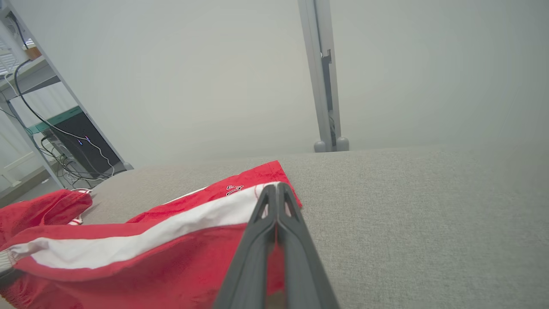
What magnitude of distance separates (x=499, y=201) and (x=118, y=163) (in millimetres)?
2001

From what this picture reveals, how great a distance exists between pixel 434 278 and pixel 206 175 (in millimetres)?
404

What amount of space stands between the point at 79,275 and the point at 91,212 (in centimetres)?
37.4

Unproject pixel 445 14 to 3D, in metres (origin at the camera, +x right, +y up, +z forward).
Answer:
(0.383, 0.348, 0.448)

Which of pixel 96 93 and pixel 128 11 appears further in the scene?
pixel 96 93

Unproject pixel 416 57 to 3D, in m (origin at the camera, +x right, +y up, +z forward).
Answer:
(0.352, 0.282, 0.511)

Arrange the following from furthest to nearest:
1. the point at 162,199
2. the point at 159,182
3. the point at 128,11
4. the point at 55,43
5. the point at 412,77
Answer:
1. the point at 55,43
2. the point at 128,11
3. the point at 412,77
4. the point at 159,182
5. the point at 162,199

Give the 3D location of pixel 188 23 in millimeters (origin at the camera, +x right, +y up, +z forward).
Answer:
(-248, 425, 599)

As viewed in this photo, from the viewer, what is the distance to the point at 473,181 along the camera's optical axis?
0.27m

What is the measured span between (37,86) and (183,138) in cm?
88.8

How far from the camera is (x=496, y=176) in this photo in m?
0.27

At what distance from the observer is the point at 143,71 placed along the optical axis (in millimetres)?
724

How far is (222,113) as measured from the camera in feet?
2.44

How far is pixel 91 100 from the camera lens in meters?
0.86

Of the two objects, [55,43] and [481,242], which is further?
[55,43]

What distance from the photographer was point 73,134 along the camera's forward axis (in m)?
1.36

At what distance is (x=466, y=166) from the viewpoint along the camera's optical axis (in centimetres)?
29.5

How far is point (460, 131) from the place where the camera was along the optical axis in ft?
1.90

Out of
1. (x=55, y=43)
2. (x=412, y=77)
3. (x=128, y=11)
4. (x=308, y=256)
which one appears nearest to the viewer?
(x=308, y=256)

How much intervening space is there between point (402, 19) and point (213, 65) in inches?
20.32

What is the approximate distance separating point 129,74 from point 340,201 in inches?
33.48

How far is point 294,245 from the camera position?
2.69 inches

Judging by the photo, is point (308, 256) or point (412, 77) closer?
point (308, 256)
